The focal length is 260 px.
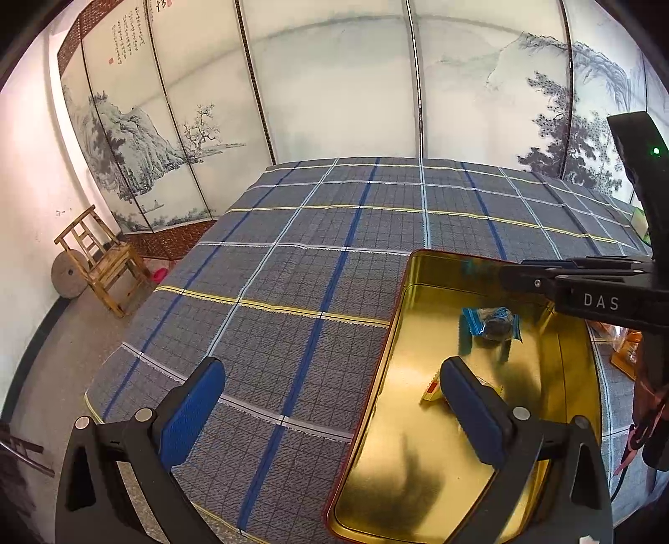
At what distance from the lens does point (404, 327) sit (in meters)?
0.230

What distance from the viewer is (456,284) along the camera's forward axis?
242 millimetres

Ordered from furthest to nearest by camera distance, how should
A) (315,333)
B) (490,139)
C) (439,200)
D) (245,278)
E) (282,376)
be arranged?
(490,139), (439,200), (245,278), (315,333), (282,376)

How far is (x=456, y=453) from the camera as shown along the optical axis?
5.60 inches

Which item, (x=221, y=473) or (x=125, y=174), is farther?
(x=125, y=174)

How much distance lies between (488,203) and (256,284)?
1.300 ft

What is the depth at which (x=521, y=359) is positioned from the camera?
18.2cm

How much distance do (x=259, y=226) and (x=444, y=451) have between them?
15.56 inches

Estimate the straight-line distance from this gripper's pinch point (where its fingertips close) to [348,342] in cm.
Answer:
10.0

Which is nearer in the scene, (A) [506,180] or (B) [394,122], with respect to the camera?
(A) [506,180]

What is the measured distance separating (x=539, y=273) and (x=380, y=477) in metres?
0.177

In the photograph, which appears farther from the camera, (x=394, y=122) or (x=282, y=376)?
(x=394, y=122)

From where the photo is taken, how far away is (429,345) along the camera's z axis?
0.212 meters

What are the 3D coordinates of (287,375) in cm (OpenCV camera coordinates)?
(-3.9, 7.9, 21.2)

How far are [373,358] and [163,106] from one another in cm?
125.9

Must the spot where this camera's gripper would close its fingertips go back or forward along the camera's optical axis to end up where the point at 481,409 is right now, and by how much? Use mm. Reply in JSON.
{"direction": "back", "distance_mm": 62}

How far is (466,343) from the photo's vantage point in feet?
0.676

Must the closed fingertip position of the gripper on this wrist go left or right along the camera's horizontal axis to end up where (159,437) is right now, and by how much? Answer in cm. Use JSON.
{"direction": "left", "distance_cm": 5.0}

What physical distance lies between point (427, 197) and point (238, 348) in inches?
14.63

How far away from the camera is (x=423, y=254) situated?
0.228 m

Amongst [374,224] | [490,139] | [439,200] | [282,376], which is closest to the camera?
[282,376]

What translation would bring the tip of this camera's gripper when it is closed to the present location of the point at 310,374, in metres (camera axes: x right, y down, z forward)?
(-0.019, 0.042, 0.079)

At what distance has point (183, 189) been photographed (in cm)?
106.1

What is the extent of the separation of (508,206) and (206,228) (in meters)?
1.297

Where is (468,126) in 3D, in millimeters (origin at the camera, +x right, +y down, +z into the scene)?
(393, -457, 565)

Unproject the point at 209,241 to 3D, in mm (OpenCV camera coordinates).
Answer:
(-212, -74, 401)

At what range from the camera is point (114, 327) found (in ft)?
4.034
